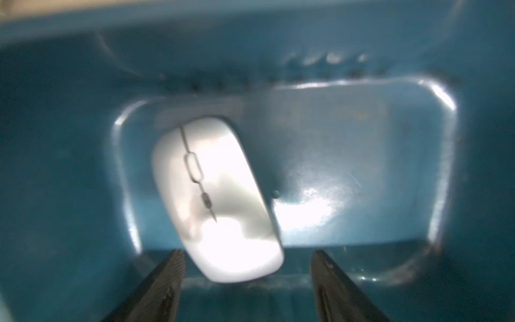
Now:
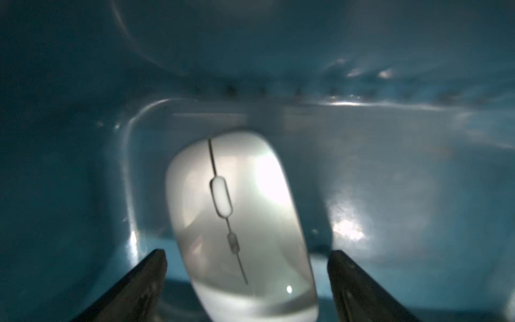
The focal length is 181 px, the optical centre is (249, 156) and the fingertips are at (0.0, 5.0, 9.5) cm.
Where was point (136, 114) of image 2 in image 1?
[123, 113]
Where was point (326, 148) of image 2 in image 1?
[276, 123]
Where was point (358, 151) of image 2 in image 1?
[301, 123]
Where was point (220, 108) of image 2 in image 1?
[188, 101]
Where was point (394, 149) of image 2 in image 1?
[331, 118]
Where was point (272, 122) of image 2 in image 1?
[231, 108]
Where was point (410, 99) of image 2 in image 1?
[342, 77]
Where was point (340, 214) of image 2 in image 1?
[293, 174]
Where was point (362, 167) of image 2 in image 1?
[306, 135]
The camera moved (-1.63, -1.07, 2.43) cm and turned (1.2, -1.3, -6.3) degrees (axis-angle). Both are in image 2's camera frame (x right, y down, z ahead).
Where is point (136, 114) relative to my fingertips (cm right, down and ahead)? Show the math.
In image 1: (123, 113)
Lens distortion: small
Corrected for the turn = (123, 113) rotated by (-1.2, 1.3, 6.3) degrees = (135, 105)
Parallax in y = 105 - 114 = -9 px, too small to triangulate
Depth ≈ 9.1 cm
Right of the camera = (x - centre x) * depth / focal length = (136 - 249) * 9.1 / 181 = -5.7 cm
Down from the camera = (y - centre y) * depth / focal length = (114 - 156) * 9.1 / 181 = -2.1 cm
Offset = (right, down, depth) - fingertips = (-5.7, -2.1, 9.1) - (0.0, 5.0, 9.5) = (-5.7, -7.1, -0.4) cm
Between the fingers? no
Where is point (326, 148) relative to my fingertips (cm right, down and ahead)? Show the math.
In image 1: (276, 123)
Lens distortion: small
Corrected for the turn = (276, 123) rotated by (-1.2, 1.3, 6.3) degrees = (283, 130)
Parallax in x = 283 - 326 = -43 px
Pixels from centre = 283 - 249 = 34 px
Depth = (focal length * move right - pixels from centre * move ahead) / parallax = (181 * (-1.63) - 34 * 2.43) / (-43) = (-295.03 - 82.62) / (-43) = -377.65 / (-43) = 8.8 cm
Right of the camera = (x - centre x) * depth / focal length = (326 - 249) * 8.8 / 181 = 3.7 cm
Down from the camera = (y - centre y) * depth / focal length = (148 - 156) * 8.8 / 181 = -0.4 cm
Offset = (right, down, depth) - fingertips = (3.7, -0.4, 8.8) - (0.0, 5.0, 9.5) = (3.7, -5.4, -0.7) cm
Between the fingers? no
